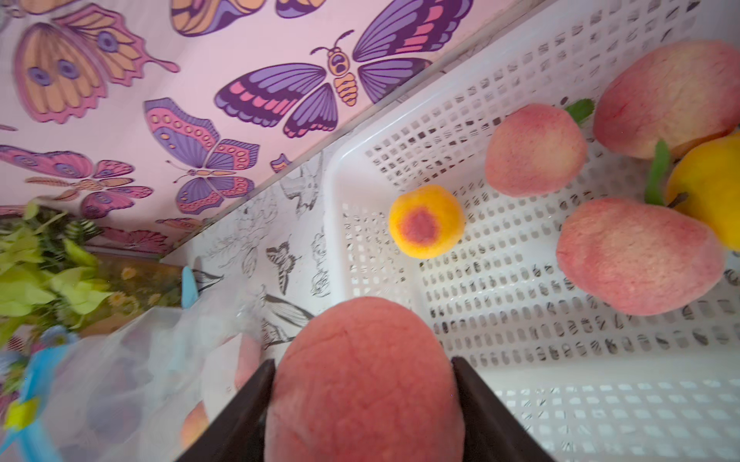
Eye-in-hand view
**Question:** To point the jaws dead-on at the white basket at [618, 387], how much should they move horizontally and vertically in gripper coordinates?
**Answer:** right: 7.3 in, then down: 3.7 in

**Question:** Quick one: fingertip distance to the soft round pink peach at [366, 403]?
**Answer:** 1.3 in

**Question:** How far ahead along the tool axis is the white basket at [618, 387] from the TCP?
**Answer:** 2.3 in

